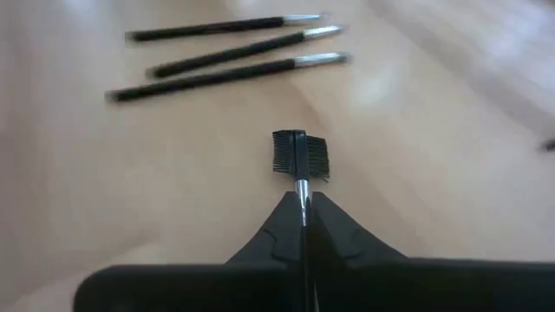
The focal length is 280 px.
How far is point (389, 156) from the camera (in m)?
0.140
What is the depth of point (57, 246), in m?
0.099
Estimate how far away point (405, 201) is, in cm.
12.4
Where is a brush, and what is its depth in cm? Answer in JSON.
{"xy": [141, 35], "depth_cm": 17.8}
